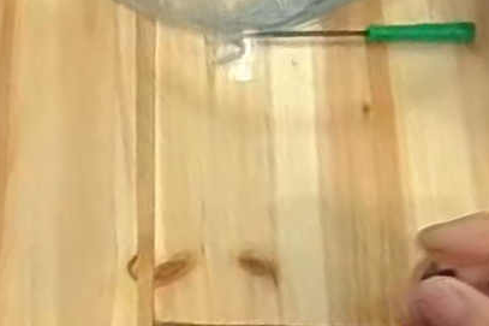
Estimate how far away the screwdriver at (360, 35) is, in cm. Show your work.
Opposite edges: (249, 35), (476, 34)
Real span across the view ≈ 10.4 cm
Span in pixels = √((476 - 249)² + (35 - 34)²) = 227 px
Focal length ≈ 880 px
Depth = focal length × real span / span in pixels = 880 × 10.4 / 227 = 40.3 cm
